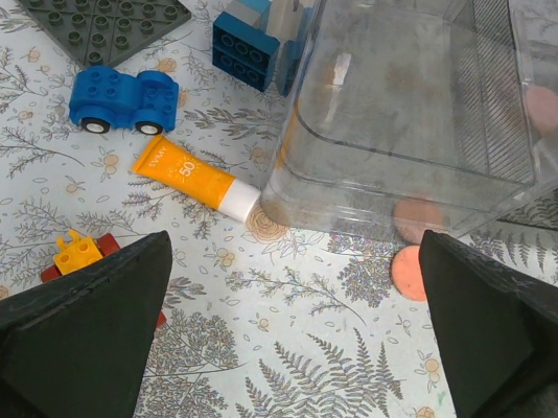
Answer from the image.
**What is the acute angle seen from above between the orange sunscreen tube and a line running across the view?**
28°

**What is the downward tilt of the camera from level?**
69°

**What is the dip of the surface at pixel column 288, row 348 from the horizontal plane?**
0°

